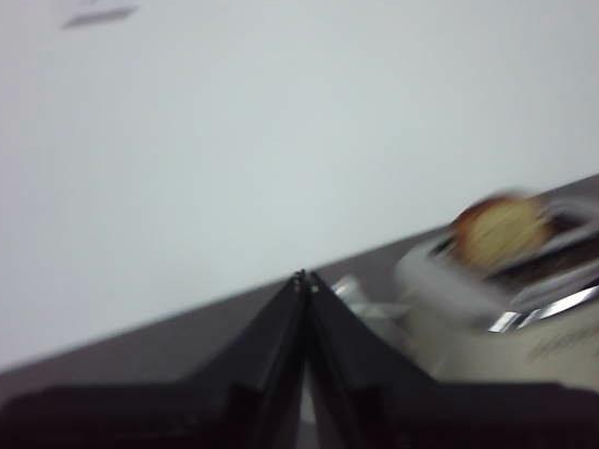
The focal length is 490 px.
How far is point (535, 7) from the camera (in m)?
0.893
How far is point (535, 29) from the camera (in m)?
0.906
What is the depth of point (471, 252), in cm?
47.2
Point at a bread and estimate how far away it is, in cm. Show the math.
Position in the image: (504, 227)
Endpoints: (455, 248), (542, 211)
Size in pixels = sqrt((542 - 455)^2 + (248 - 211)^2) = 95 px
True size ≈ 9.5 cm
Depth = focal length * true size / size in pixels = 490 * 9.5 / 95 = 49.0 cm
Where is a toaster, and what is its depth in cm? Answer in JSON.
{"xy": [556, 313], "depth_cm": 38.3}
